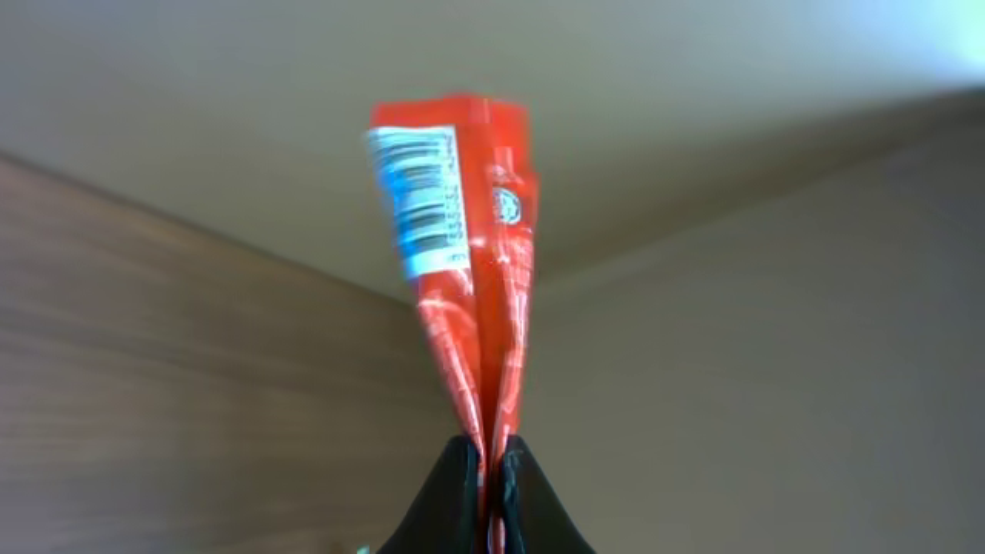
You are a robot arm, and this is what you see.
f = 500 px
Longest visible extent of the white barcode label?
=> roughly 2.9 centimeters
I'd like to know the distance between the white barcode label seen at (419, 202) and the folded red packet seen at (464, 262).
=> roughly 1.5 centimeters
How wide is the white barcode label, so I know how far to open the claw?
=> roughly 1.4 centimeters
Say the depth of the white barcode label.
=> roughly 9.5 centimeters
